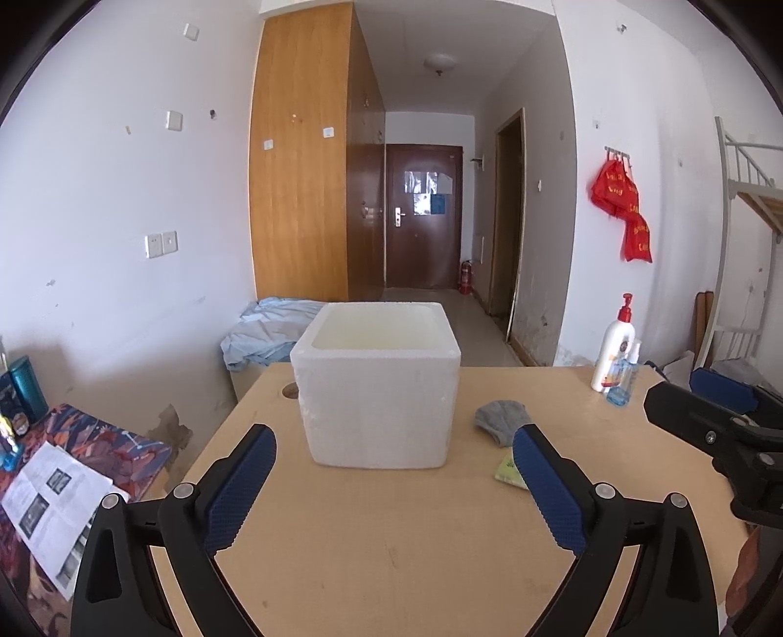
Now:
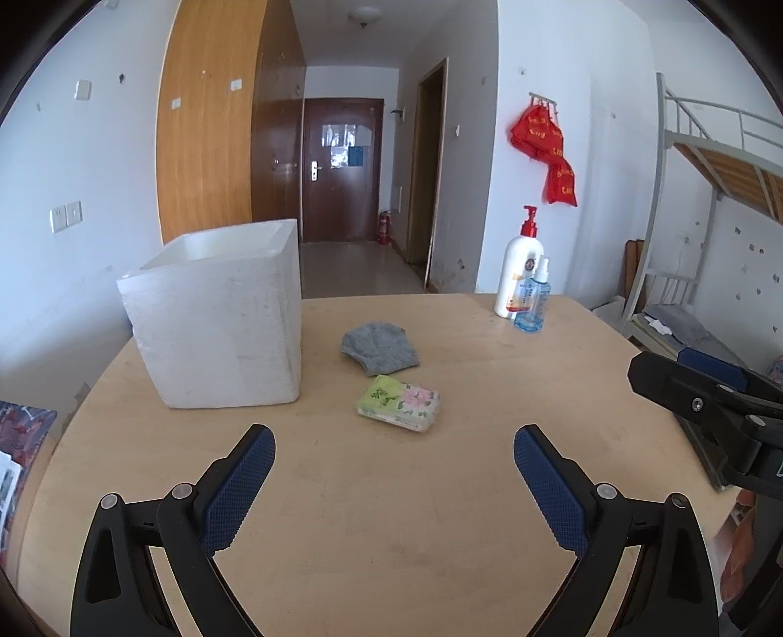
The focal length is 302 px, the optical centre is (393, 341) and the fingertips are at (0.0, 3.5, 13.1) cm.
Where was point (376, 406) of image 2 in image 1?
[512, 474]
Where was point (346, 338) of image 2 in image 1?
[479, 412]
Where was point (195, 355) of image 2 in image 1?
[363, 427]
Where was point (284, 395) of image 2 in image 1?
[435, 462]
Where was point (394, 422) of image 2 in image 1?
[527, 488]
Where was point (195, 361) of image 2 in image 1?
[362, 431]
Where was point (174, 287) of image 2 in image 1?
[358, 372]
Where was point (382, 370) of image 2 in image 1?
[512, 442]
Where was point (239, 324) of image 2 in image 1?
[413, 407]
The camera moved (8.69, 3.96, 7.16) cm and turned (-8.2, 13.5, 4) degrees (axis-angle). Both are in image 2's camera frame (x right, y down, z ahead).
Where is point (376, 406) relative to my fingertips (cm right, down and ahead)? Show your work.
Same point in image 1: (512, 474)
Lens distortion: too large to triangulate
Depth ≈ 28.4 cm
Right of the camera = (x − centre x) × depth ÷ focal length = (376 − 393) × 28.4 ÷ 302 = -1.6 cm
Down from the camera = (y − centre y) × depth ÷ focal length = (406 − 341) × 28.4 ÷ 302 = 6.1 cm
Offset = (right, down, depth) − fingertips = (-1.6, 6.1, 28.4) − (0.0, 3.5, 13.1) = (-1.6, 2.6, 15.3) cm
Between the fingers? no
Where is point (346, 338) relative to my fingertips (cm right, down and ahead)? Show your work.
Same point in image 1: (479, 412)
Lens distortion: too large to triangulate
Depth ≈ 37.4 cm
Right of the camera = (x − centre x) × depth ÷ focal length = (346 − 393) × 37.4 ÷ 302 = -5.8 cm
Down from the camera = (y − centre y) × depth ÷ focal length = (338 − 341) × 37.4 ÷ 302 = -0.4 cm
Offset = (right, down, depth) − fingertips = (-5.8, -0.4, 37.4) − (0.0, 3.5, 13.1) = (-5.8, -3.9, 24.3) cm
Between the fingers? no
